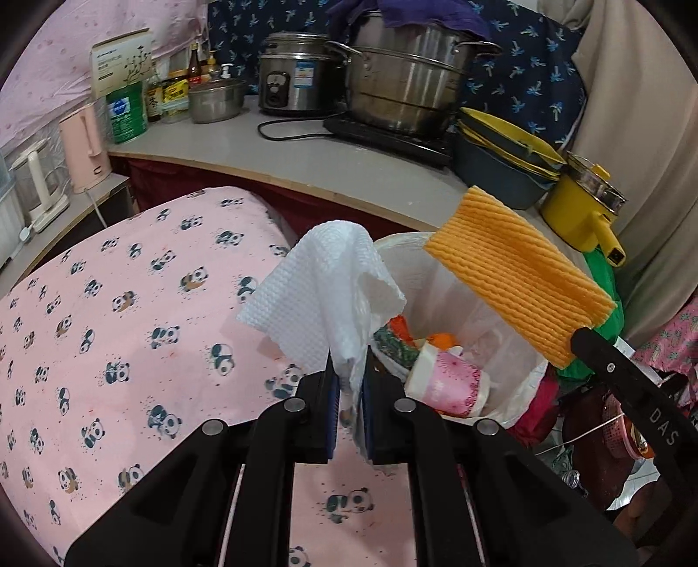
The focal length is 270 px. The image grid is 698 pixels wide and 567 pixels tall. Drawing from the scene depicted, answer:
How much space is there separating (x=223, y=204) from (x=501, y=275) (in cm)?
37.4

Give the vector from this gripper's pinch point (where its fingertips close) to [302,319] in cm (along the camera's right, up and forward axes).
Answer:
(-2.5, 1.5, 1.2)

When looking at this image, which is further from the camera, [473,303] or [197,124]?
[197,124]

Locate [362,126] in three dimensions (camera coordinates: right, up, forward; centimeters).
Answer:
(2.6, 32.9, 49.5)

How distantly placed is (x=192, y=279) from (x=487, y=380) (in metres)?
0.343

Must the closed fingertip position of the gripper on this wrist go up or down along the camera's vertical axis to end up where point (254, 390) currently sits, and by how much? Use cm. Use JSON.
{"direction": "down", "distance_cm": 5.5}

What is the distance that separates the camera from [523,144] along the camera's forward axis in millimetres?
318

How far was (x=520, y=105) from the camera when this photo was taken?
1.677 feet

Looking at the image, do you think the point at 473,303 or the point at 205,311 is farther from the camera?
the point at 473,303

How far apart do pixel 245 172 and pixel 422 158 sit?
339 millimetres

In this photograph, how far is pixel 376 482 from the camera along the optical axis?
0.163 m

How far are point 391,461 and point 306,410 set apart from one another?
30mm

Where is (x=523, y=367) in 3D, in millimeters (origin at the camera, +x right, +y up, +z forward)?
(207, -100, 260)

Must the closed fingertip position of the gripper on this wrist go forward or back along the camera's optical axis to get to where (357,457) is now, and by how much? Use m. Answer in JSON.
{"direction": "forward", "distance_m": 0.044}

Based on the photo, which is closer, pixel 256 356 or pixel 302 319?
pixel 302 319

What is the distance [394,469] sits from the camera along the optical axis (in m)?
0.170

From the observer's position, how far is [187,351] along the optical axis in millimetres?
216

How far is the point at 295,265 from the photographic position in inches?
5.77

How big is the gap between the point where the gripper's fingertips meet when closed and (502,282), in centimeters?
10.9

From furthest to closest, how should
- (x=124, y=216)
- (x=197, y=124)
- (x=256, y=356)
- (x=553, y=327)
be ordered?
1. (x=197, y=124)
2. (x=124, y=216)
3. (x=256, y=356)
4. (x=553, y=327)

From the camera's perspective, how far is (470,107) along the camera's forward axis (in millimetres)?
670

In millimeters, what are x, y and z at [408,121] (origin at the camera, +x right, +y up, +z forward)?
(118, 330, 466)

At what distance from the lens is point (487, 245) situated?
166 millimetres

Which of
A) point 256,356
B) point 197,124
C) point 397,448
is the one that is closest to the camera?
point 397,448

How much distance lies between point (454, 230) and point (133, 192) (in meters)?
0.769

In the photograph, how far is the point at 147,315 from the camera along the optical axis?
0.231 m

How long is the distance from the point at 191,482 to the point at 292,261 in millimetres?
122
